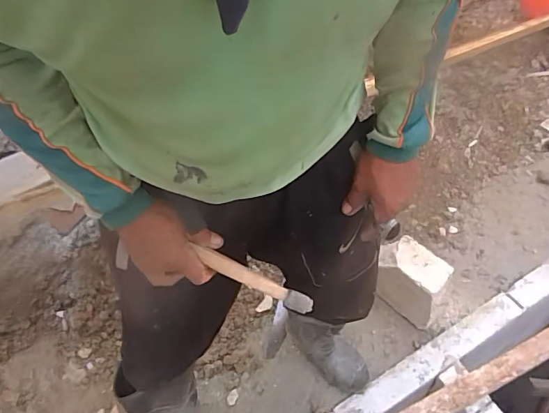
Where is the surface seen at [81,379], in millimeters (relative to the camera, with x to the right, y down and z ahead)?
(-512, 459, 1163)

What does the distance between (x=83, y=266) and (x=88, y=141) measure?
814 millimetres

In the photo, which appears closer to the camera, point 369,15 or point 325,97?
point 369,15

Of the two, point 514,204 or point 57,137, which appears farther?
point 514,204

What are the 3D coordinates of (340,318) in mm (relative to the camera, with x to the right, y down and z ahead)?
(119, 202, 794)

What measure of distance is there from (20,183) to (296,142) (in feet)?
3.737

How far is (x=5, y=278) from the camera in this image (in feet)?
3.661

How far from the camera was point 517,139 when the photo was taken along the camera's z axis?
5.141 feet

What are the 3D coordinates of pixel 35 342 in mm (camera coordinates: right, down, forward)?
(-639, 363, 1176)

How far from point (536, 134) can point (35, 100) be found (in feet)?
5.445

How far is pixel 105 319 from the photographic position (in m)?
1.188

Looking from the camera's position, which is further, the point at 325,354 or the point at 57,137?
the point at 325,354

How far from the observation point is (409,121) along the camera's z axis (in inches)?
20.14

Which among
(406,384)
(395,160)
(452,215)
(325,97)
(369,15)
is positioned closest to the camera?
(369,15)

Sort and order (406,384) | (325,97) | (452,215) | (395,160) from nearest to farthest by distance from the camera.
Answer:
(325,97) < (395,160) < (406,384) < (452,215)

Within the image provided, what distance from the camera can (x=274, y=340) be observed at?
1.205m

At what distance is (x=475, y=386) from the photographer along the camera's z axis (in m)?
1.055

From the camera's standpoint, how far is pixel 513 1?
189.0 cm

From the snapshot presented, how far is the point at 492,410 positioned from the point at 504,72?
129.4 centimetres

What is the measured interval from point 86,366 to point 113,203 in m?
0.865

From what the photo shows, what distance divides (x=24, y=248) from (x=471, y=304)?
3.997 feet

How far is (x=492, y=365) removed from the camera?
1084mm

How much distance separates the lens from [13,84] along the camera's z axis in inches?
16.58
